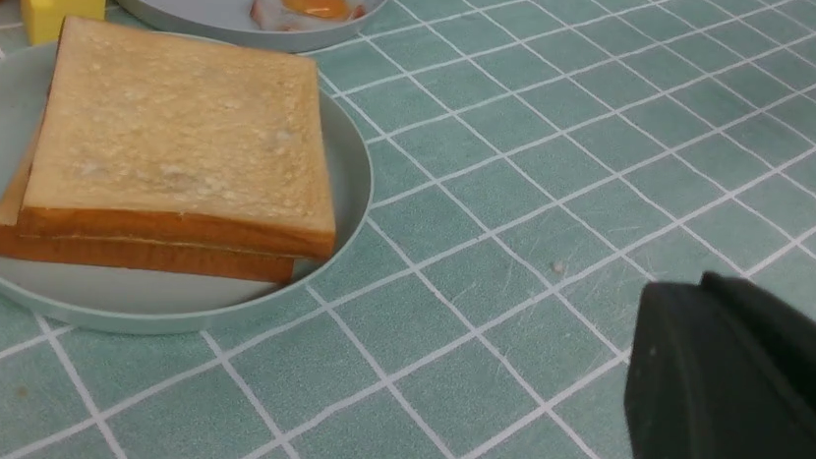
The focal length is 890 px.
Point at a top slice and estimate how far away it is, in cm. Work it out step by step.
Position in the image: (178, 159)
Edge pixels: (44, 125), (323, 148)
Span in pixels = sqrt((323 - 44)^2 + (148 - 125)^2) = 280 px
Real span: about 11.4 cm
Distance = focal length * real span / span in pixels = 890 * 11.4 / 280 = 36.2 cm
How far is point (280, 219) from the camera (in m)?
0.345
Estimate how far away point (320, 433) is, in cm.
32.0
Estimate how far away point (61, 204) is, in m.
0.317
